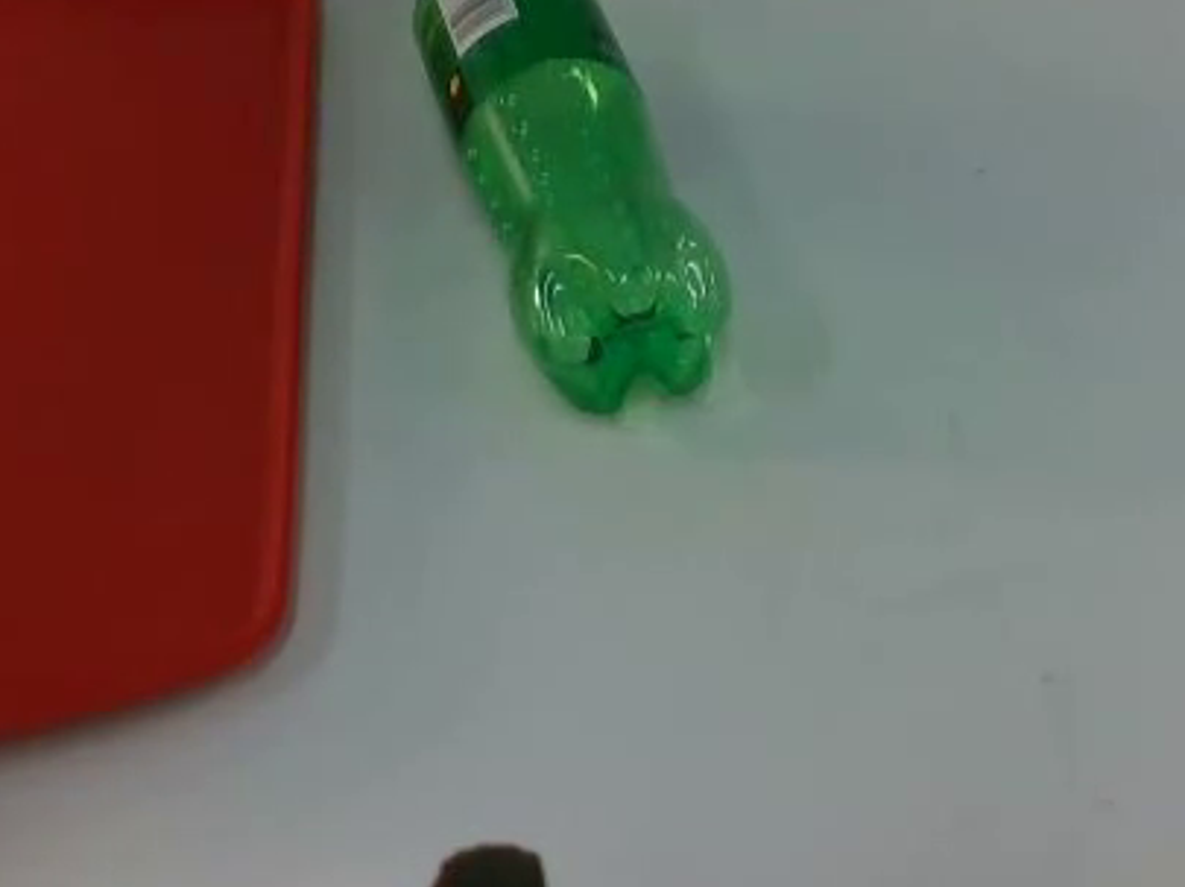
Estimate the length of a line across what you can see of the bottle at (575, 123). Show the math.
Real size ≈ 5.6 cm
Edges: (469, 175), (638, 94)
Apparent size = √((638 - 469)² + (175 - 94)²) = 187 px
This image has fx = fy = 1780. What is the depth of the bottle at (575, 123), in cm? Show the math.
Distance = focal length · real size / apparent size = 1780 · 5.6 / 187 = 53.3 cm
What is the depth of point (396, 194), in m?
0.584
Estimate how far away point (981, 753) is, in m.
0.439
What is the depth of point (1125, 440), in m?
0.503
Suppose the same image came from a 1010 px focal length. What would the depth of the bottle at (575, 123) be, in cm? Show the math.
Distance = focal length · real size / apparent size = 1010 · 5.6 / 187 = 30.2 cm
